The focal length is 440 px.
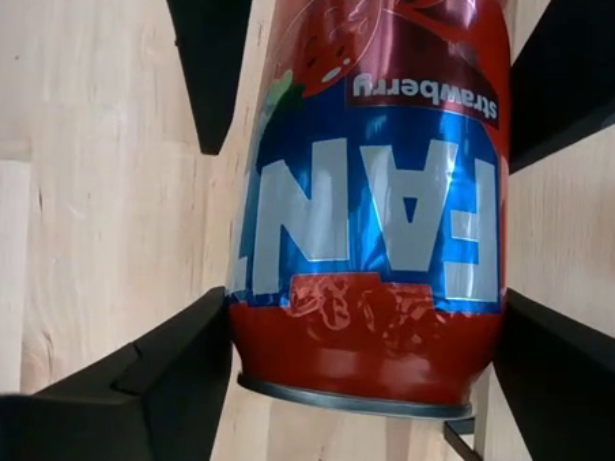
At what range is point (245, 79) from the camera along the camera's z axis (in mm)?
252

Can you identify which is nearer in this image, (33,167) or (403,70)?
(403,70)

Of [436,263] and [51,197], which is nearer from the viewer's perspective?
[436,263]

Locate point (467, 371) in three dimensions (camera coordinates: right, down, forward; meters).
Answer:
(0.031, 0.028, 0.085)

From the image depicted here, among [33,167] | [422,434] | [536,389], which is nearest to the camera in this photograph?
[536,389]

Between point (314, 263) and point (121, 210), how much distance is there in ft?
0.642

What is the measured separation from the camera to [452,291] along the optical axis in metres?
0.082

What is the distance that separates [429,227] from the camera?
0.083 meters

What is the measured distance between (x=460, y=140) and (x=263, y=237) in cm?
4.4

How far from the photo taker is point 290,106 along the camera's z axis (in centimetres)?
9.5

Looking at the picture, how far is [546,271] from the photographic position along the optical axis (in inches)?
9.55

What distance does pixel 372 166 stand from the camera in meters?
0.084

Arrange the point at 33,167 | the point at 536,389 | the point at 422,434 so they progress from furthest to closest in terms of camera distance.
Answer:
the point at 422,434
the point at 33,167
the point at 536,389

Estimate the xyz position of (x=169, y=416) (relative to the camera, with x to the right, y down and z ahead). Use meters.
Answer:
(-0.021, 0.029, 0.068)

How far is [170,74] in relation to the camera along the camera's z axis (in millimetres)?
246

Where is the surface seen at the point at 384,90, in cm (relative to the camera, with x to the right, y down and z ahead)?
(1.5, -2.8, 8.7)

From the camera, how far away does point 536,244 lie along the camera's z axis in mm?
240

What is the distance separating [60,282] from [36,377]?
0.055 meters

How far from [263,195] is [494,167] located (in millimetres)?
49

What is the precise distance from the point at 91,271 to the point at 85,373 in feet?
0.663

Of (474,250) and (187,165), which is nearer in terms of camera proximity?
(474,250)

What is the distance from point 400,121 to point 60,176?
21.7 centimetres

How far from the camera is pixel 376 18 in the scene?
0.296 ft
